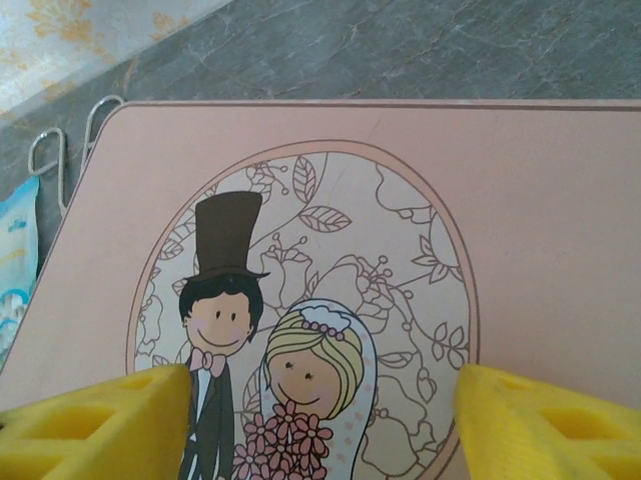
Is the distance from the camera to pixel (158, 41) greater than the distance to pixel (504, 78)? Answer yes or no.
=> yes
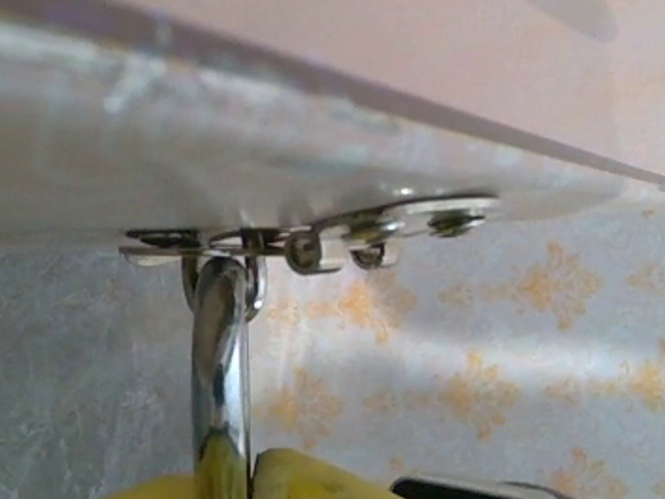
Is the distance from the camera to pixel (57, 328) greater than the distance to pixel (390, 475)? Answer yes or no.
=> no
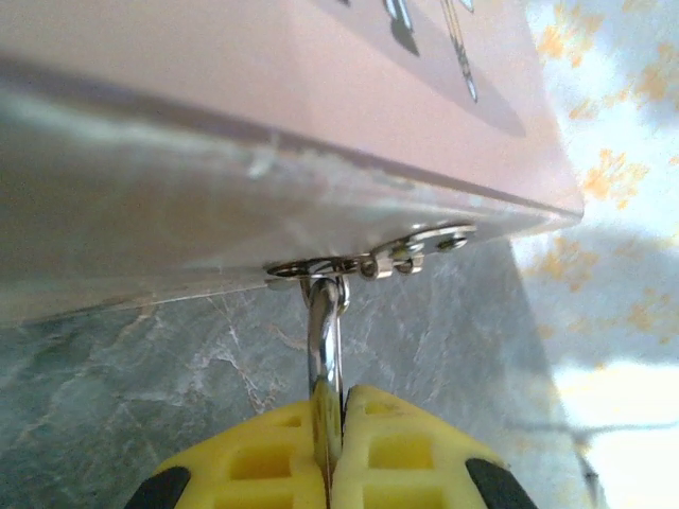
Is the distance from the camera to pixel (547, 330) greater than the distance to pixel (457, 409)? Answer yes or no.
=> yes
